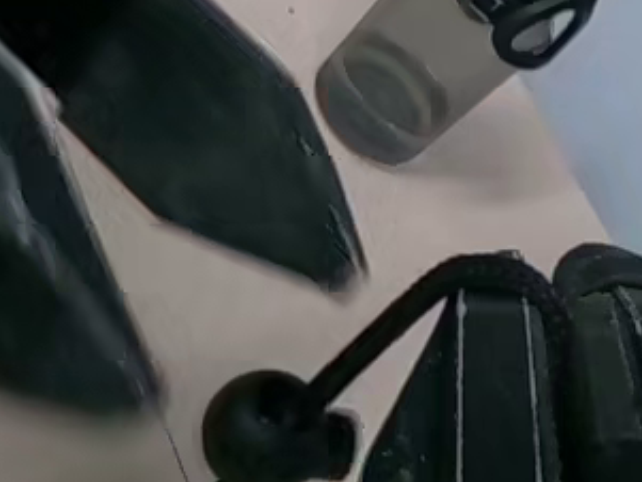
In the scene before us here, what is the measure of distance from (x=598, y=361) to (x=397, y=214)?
1.435ft

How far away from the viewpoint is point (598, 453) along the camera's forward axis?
6.4cm

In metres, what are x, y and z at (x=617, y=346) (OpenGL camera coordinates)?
(0.026, -0.009, -0.071)

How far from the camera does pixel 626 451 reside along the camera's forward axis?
62 millimetres

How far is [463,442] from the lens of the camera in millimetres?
63

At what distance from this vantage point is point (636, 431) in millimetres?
63

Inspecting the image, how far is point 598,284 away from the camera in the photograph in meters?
0.079

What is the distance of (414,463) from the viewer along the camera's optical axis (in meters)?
0.063

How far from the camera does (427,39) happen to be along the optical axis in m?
0.454

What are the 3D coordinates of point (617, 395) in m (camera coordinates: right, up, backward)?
(0.024, -0.013, -0.066)

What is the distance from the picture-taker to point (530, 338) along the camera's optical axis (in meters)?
0.073

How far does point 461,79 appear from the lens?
452 mm

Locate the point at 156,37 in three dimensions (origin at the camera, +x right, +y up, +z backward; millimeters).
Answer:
(-23, 29, -120)

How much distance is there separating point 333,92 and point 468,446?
45.1cm

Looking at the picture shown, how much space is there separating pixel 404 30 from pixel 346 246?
14.09 inches
